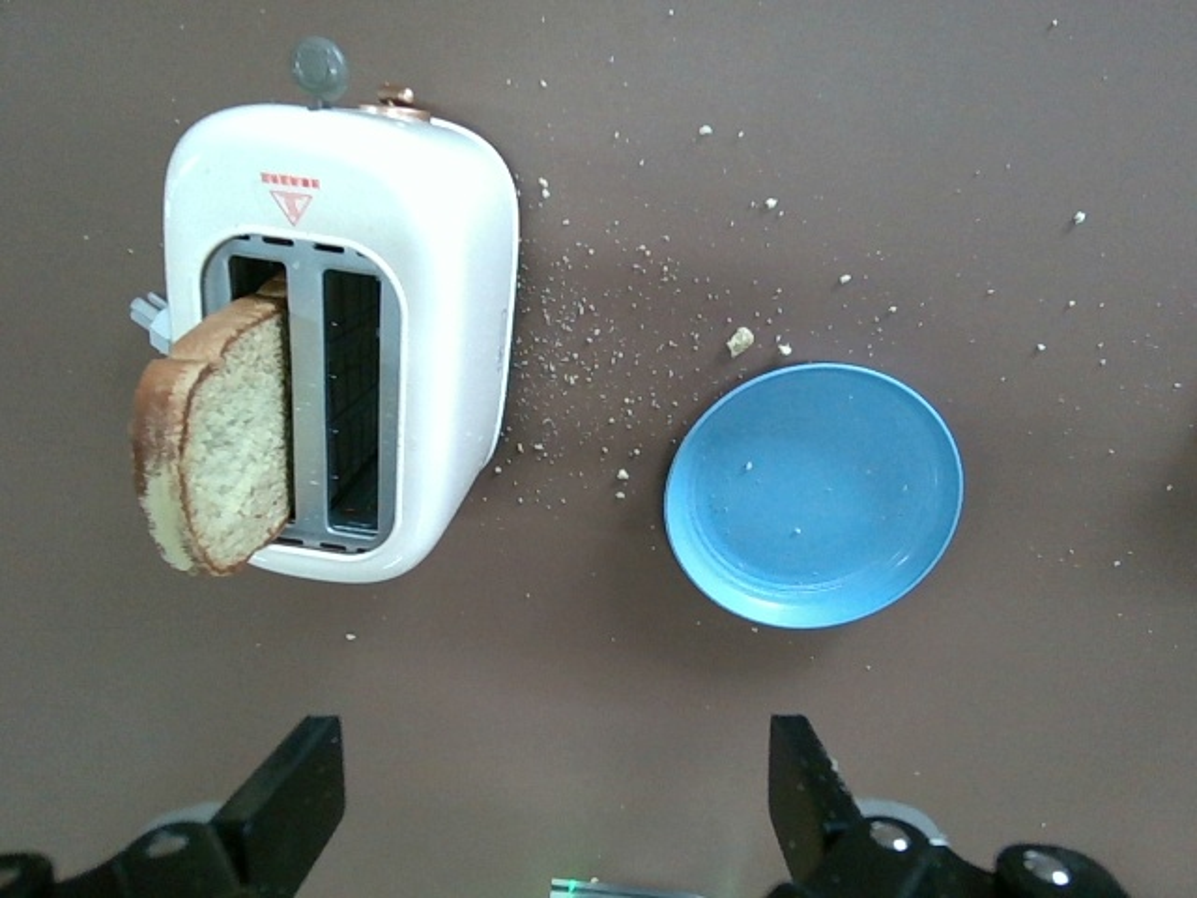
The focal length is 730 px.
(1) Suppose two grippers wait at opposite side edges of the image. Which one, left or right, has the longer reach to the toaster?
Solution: right
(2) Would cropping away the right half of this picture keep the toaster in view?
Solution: yes
